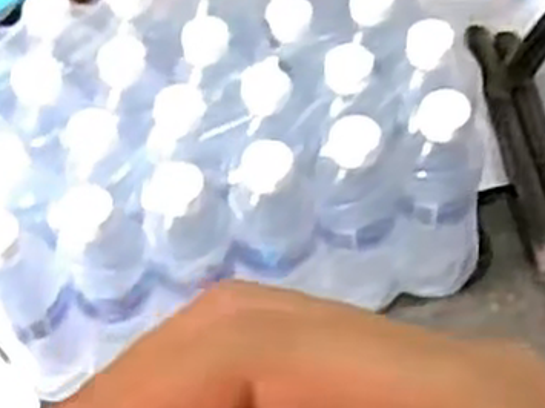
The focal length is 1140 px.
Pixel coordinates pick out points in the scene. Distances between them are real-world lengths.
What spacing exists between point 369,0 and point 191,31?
0.13 m

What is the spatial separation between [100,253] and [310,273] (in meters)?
0.19

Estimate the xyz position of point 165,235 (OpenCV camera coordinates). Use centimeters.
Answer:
(-7.4, 2.2, 78.1)

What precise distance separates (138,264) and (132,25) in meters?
0.18

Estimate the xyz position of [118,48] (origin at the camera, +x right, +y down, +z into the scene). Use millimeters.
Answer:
(-110, -111, 819)

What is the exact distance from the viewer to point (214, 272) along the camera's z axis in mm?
806

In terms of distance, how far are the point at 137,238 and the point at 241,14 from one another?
7.71 inches

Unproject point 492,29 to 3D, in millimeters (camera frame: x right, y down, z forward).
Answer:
(210, -166, 1097)

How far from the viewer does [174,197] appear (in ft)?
2.46

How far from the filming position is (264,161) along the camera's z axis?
2.472 feet

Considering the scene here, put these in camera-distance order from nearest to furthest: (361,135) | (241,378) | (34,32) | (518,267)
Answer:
1. (241,378)
2. (361,135)
3. (34,32)
4. (518,267)

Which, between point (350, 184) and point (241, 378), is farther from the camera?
point (350, 184)

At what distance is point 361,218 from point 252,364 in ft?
2.04

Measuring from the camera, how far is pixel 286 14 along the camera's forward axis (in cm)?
82.5

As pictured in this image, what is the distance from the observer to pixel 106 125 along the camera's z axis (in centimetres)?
78.4

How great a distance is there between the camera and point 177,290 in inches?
32.11

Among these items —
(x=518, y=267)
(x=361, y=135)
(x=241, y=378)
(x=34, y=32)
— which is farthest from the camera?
(x=518, y=267)

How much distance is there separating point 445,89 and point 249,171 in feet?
0.47

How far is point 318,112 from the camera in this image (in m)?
0.80

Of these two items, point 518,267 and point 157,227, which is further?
point 518,267

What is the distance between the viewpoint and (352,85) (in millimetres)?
793

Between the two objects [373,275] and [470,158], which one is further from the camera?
[373,275]

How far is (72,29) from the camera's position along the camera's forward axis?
846 mm
